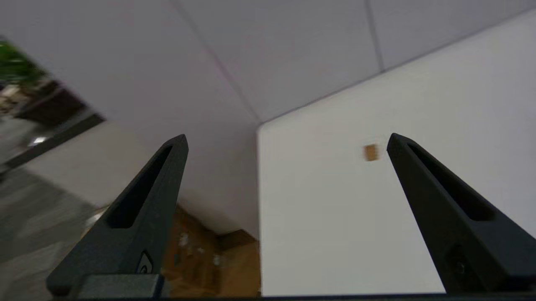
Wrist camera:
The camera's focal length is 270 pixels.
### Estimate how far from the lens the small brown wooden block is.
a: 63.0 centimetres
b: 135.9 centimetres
a

